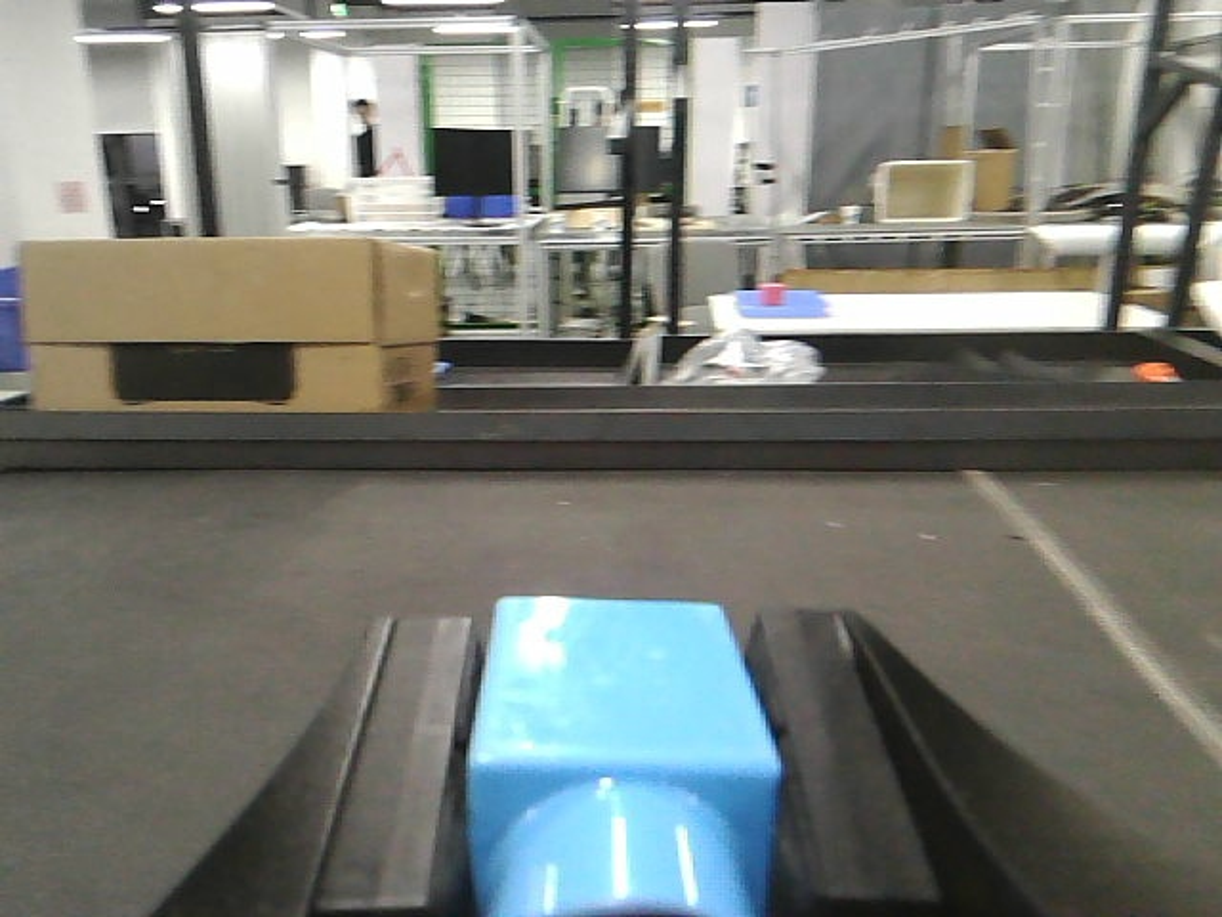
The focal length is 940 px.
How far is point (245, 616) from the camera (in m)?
0.825
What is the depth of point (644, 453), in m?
1.136
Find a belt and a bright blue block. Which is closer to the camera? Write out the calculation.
Belt: pixel (230, 575), depth ≈ 90.4 cm
Bright blue block: pixel (621, 717), depth ≈ 8.8 cm
Compare the depths: 8.8 < 90.4
Closer to the camera: bright blue block
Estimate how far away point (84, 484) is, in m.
1.157
